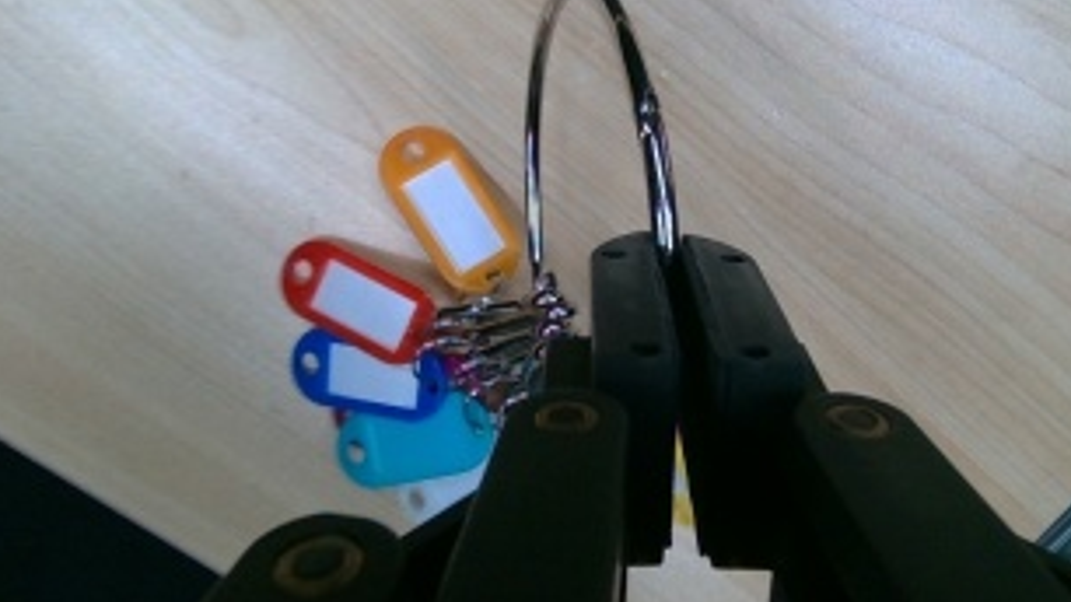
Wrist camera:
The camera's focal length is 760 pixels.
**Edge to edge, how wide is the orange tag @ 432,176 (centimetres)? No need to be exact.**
2 cm

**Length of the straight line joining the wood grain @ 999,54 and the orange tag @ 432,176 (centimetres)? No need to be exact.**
16 cm

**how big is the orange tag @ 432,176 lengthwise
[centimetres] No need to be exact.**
5 cm

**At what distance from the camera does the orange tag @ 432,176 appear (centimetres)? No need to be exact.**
20 cm

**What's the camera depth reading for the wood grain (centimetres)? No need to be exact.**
21 cm

